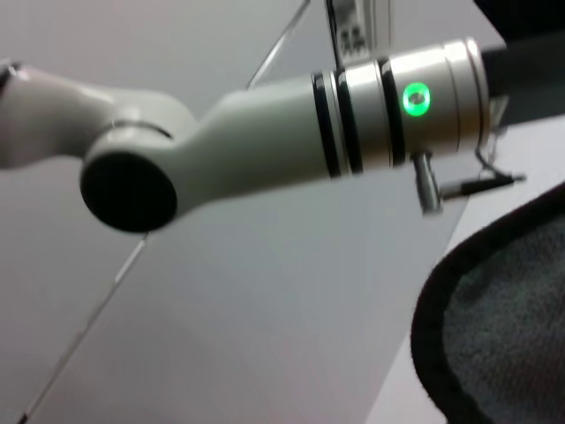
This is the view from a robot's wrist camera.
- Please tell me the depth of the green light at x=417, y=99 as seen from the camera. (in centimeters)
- 29cm.
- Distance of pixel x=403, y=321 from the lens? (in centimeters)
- 76cm.
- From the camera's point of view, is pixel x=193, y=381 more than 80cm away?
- No.
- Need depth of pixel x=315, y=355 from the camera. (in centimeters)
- 69cm.
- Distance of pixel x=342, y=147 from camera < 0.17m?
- No.
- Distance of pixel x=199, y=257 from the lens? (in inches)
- 24in.
